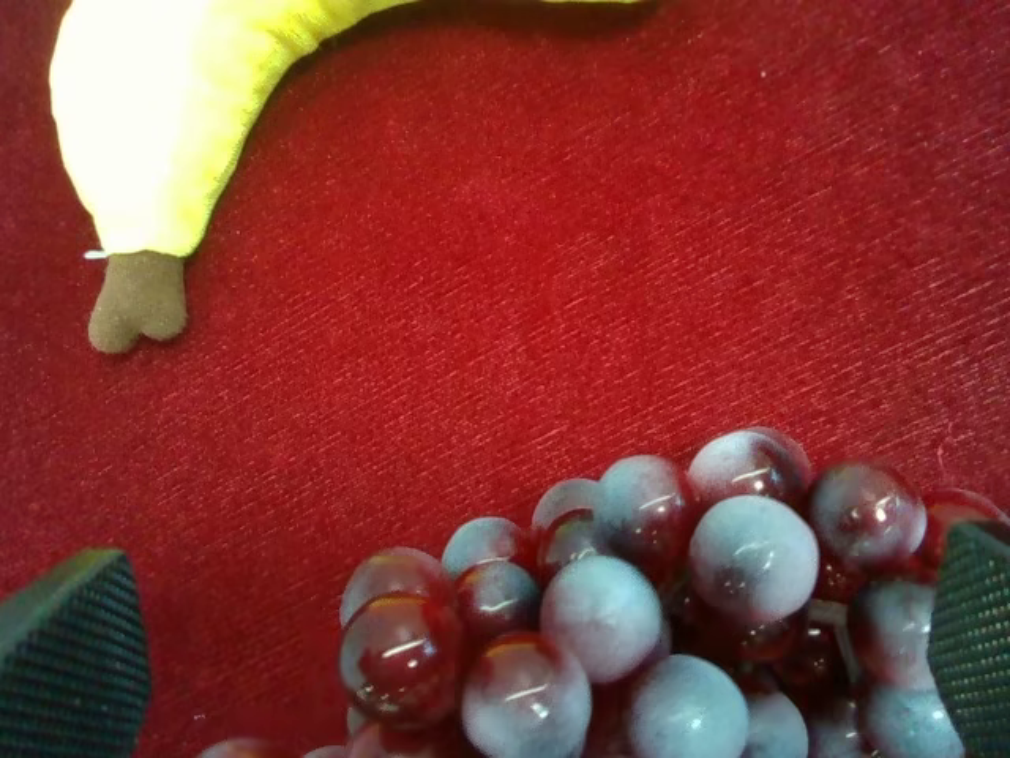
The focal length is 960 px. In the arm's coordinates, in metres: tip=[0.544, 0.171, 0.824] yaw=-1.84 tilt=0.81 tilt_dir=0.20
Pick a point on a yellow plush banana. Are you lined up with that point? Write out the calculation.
Yellow plush banana: pixel (175, 127)
Where the gripper would land if lowered straight down: (580, 609)
Error right in the image ≈ -0.108 m
Error up in the image ≈ 0.120 m
Image right, in the arm's axes = (cos(yaw), sin(yaw)) = (cos(-1.84), sin(-1.84)) = (-0.266, -0.964)
Image up, in the arm's axes = (-sin(yaw), cos(yaw)) = (0.964, -0.266)
Move = error right · image right + error up · image up = -0.108 · (-0.266, -0.964) + 0.120 · (0.964, -0.266) = (0.144, 0.072) m
New position = tip + move = (0.544, 0.171) + (0.144, 0.072) = (0.688, 0.243) m
Length of the move = √(0.144² + 0.072²) = 0.161 m
Lined up (within 0.02 m)? 0.161 ≥ 0.02, so no
